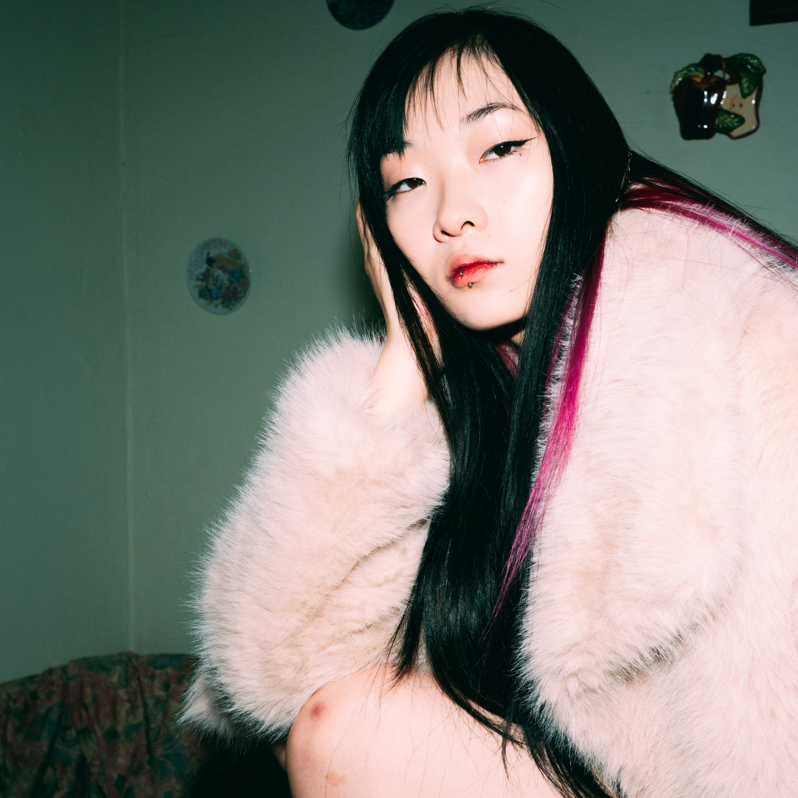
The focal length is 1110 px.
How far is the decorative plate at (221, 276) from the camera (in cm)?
174.7
